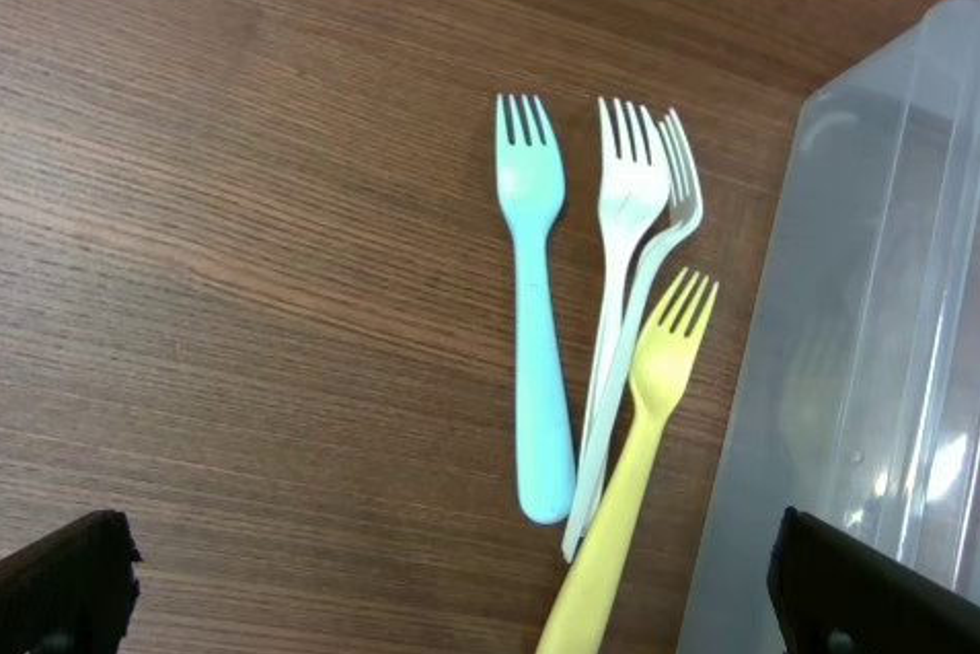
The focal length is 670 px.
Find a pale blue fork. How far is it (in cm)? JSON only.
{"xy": [529, 163], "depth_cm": 24.3}
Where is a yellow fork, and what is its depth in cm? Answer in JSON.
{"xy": [674, 323], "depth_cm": 25.9}
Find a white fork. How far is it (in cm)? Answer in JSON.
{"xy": [685, 202], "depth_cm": 25.0}
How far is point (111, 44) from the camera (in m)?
0.224
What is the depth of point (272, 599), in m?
0.222
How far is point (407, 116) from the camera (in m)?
0.245
